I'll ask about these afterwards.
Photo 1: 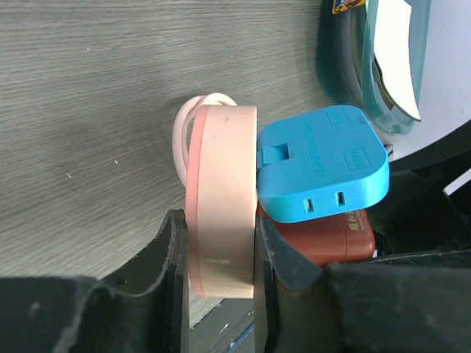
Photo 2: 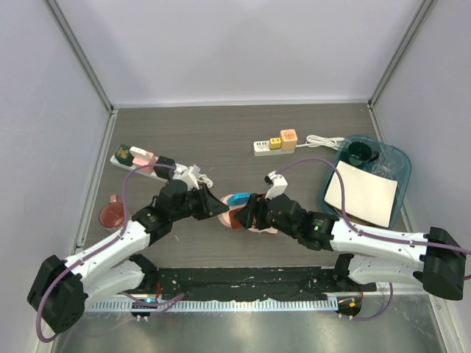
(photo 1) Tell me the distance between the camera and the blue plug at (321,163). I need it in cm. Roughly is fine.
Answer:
14 centimetres
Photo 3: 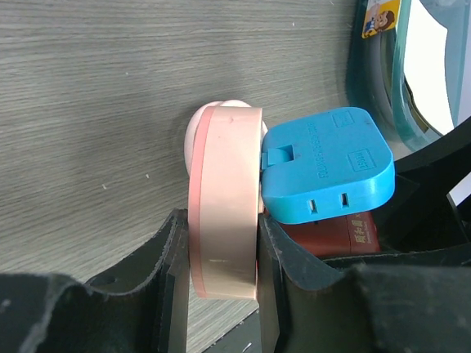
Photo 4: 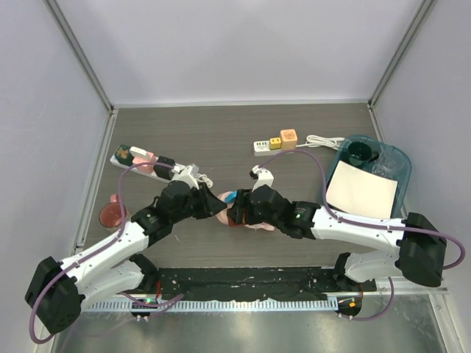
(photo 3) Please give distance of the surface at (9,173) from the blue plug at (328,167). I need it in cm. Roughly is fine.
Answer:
18 centimetres
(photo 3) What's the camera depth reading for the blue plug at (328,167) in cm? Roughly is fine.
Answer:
13 centimetres
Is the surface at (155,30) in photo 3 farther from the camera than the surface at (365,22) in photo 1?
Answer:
no
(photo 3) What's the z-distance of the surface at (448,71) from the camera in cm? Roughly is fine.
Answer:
55 centimetres
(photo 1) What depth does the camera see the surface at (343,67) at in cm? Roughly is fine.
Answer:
44 centimetres
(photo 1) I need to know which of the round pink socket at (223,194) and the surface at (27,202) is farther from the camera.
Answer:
the surface at (27,202)
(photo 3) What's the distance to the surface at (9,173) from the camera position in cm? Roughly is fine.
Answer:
19 centimetres
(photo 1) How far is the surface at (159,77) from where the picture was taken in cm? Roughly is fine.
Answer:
26 centimetres
